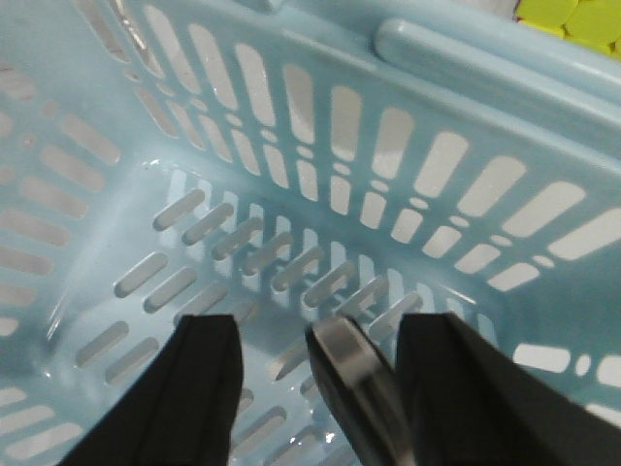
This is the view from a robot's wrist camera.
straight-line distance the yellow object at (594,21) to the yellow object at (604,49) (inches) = 1
